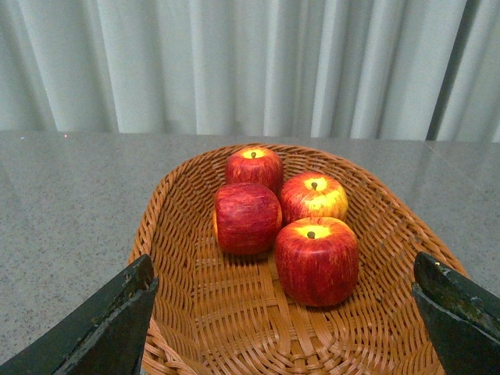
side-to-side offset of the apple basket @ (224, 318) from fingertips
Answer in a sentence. The left/right gap between the gripper fingers and the apple basket @ (224, 318) measures 2.9 cm left.
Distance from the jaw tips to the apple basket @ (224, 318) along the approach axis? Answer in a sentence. Depth-wise, along the approach, the apple basket @ (224, 318) lies in front of the fingers by 8.6 cm.
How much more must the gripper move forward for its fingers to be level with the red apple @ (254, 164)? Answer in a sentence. For the fingertips to be even with the red apple @ (254, 164), the arm must advance 23.3 cm.
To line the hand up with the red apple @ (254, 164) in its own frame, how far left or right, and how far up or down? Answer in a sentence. In the end effector's frame, pointing the fingers straight at the red apple @ (254, 164) calls for a shift of 0.4 cm left and 7.5 cm down.
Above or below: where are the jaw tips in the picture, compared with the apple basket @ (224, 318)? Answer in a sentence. The jaw tips appear above the apple basket @ (224, 318) in the picture.
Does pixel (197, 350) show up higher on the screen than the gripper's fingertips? No.
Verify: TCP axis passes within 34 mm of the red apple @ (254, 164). No
